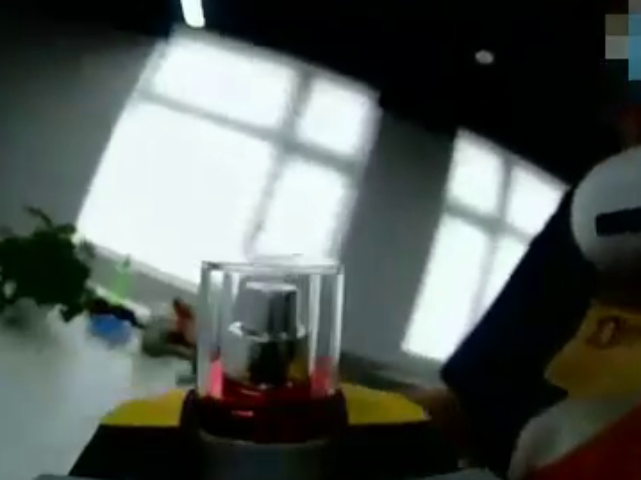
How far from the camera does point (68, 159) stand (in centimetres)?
227.2

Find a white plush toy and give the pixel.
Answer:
[638,361]

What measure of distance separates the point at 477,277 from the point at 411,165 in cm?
105.3

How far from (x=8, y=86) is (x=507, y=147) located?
14.200ft

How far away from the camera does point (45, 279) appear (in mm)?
821

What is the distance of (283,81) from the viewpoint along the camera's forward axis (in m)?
2.661

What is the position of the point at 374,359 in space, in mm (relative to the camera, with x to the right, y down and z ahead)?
(409, 872, 2679)

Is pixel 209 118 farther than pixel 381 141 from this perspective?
No

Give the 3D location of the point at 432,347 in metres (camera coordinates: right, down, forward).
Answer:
(0.890, 0.829, 2.791)

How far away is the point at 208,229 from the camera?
2507mm

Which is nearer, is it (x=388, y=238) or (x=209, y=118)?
(x=209, y=118)

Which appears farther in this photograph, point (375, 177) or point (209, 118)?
point (375, 177)

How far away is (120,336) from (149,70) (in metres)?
2.159

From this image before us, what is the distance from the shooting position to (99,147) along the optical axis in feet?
7.672

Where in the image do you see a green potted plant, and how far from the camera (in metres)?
(45, 270), 0.824 metres

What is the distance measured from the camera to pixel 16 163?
7.038ft

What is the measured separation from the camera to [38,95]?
7.225 ft

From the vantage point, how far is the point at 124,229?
2.371 m

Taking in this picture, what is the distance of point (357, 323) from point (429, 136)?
1550mm
